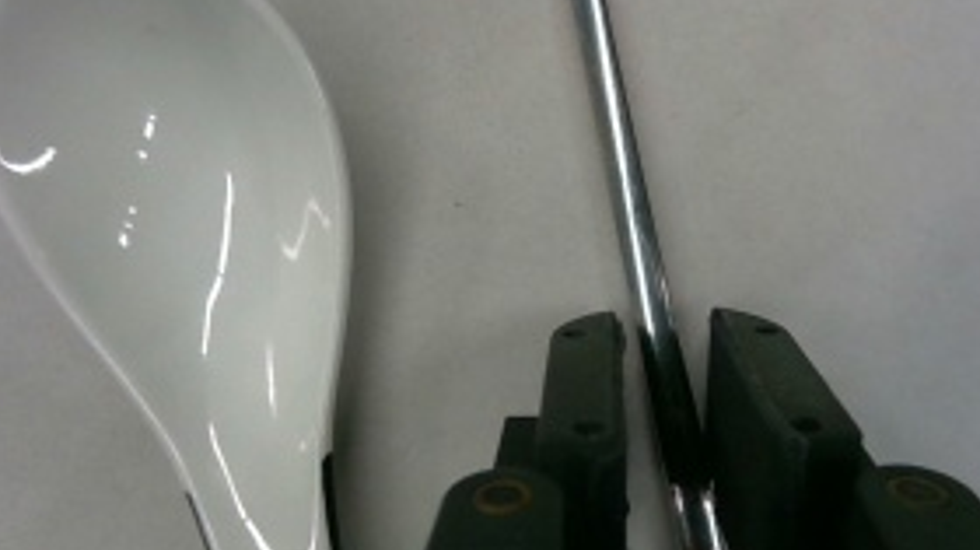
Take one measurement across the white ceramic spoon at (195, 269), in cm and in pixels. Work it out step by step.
True size ≈ 4.2 cm
Opposite edges: (86, 335), (344, 181)
Size in the image = √((344 - 86)² + (335 - 181)²) = 300 px
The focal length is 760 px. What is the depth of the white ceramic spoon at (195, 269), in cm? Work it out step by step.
Depth = focal length · true size / size in the image = 760 · 4.2 / 300 = 10.6 cm
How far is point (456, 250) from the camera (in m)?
0.111
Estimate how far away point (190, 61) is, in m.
0.095
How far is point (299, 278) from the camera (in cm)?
10.9
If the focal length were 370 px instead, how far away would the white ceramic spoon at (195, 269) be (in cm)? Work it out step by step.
Depth = focal length · true size / size in the image = 370 · 4.2 / 300 = 5.2 cm
